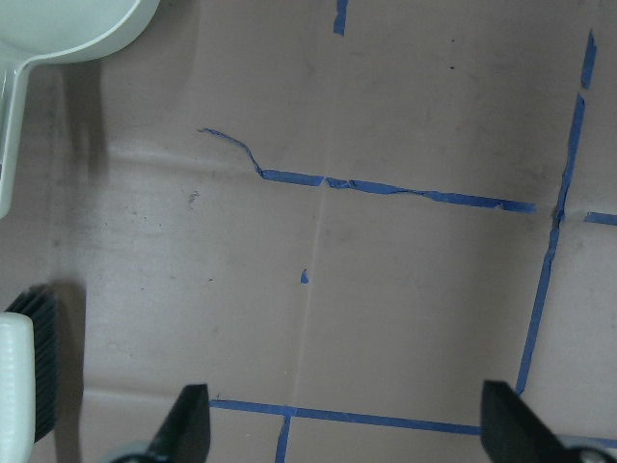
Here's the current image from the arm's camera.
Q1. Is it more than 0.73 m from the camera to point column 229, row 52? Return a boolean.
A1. false

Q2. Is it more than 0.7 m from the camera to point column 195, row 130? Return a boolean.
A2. false

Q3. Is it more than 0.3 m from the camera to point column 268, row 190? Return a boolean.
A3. true

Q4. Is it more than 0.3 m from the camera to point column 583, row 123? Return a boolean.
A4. true

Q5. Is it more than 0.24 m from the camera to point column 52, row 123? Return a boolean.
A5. true

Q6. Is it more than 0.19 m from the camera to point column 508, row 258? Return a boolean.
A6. true

